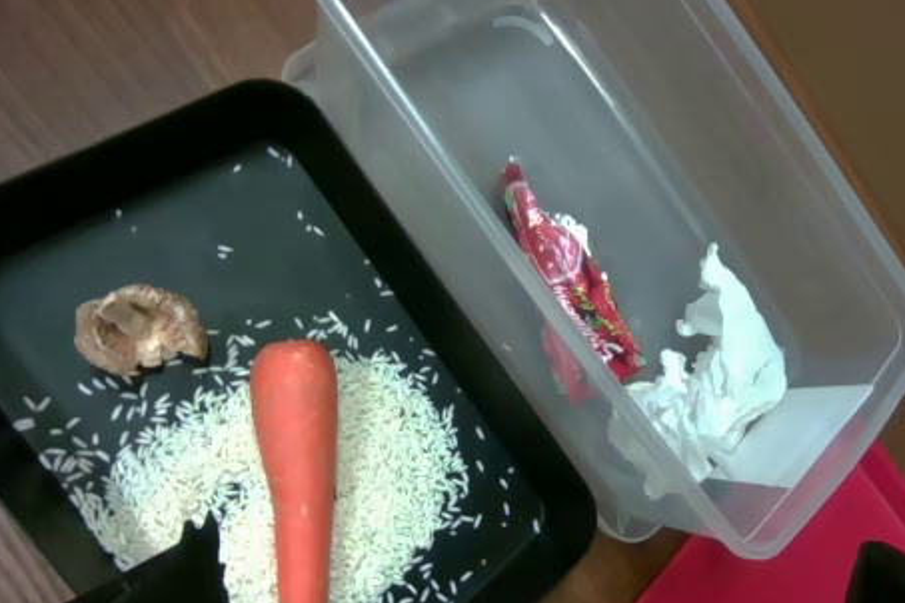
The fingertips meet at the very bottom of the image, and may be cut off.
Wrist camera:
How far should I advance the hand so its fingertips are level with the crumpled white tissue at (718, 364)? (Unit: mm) 232 mm
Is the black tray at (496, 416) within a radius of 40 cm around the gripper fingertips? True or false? True
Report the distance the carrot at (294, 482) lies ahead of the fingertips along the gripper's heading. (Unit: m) 0.151 m
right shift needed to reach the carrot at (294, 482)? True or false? False
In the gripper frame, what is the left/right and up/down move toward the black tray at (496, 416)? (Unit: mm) 21 mm left, 108 mm down
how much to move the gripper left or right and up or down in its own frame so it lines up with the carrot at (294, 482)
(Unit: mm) 103 mm left, 101 mm down
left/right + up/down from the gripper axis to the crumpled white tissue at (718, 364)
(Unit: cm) 9.5 cm right, 8.7 cm down
